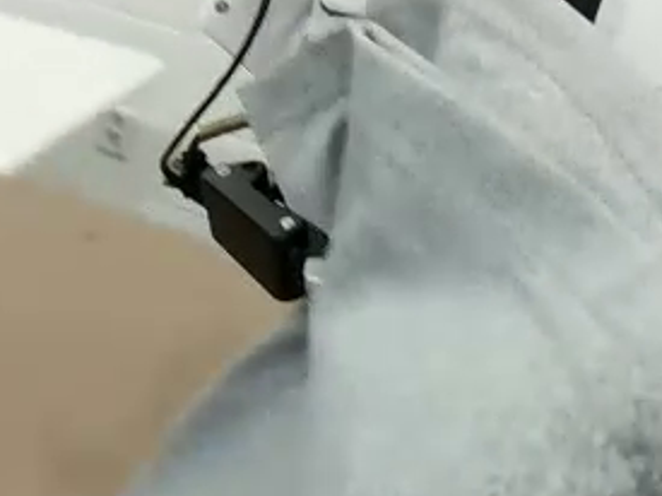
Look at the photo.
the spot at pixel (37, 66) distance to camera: 1.121 metres
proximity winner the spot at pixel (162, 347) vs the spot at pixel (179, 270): The spot at pixel (162, 347)
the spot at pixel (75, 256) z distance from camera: 0.716 metres
